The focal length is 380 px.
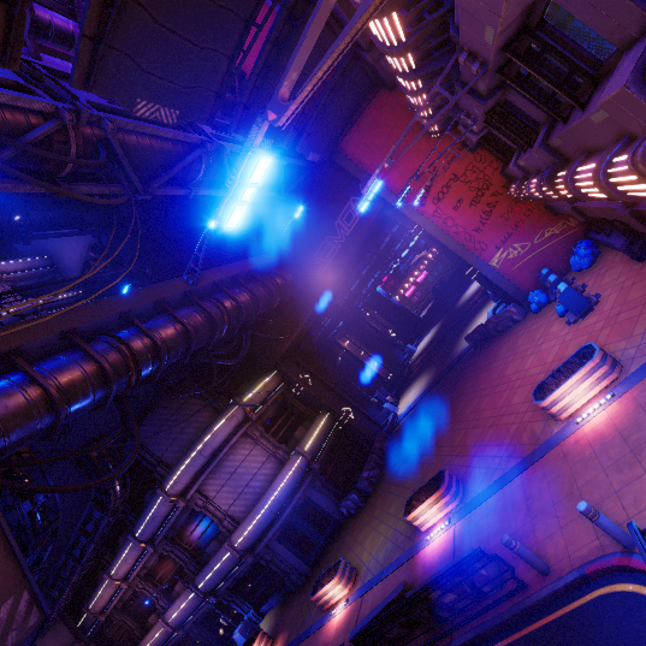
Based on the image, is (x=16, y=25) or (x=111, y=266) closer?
(x=16, y=25)

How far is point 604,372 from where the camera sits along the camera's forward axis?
9.55 meters

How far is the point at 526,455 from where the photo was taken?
35.4ft

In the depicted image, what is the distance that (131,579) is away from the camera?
2497cm

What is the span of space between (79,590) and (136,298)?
2874cm

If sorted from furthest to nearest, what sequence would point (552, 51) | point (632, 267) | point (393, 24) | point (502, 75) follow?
point (632, 267), point (502, 75), point (393, 24), point (552, 51)

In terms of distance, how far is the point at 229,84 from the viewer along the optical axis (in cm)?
998

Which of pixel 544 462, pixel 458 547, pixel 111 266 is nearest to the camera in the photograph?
pixel 544 462

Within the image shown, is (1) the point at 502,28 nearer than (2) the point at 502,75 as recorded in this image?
Yes

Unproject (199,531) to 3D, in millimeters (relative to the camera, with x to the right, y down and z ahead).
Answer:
(-7235, 12286, 22864)

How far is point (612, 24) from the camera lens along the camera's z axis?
413cm

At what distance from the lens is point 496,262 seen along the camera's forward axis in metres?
18.5

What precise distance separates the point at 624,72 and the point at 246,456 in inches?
862

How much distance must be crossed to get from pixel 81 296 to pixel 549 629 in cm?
3667

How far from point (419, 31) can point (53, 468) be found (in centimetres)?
2011

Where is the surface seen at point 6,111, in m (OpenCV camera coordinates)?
(-6.45, -4.33, 8.37)

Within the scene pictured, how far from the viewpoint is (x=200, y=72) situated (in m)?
9.26

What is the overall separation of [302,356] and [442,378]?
36.2 feet

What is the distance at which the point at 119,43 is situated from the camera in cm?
729

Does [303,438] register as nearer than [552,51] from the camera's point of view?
No

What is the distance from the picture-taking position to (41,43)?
36.8 feet

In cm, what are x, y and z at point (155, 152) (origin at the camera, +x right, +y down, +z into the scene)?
(-503, -516, 1210)

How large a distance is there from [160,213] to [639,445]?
90.4ft
